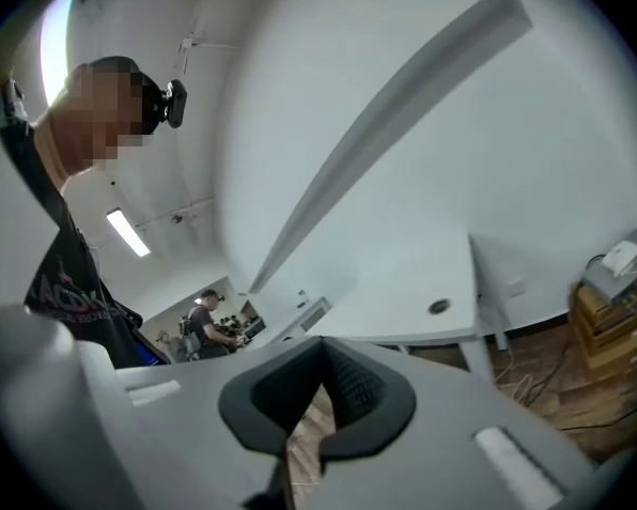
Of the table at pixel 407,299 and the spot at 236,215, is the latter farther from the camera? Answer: yes
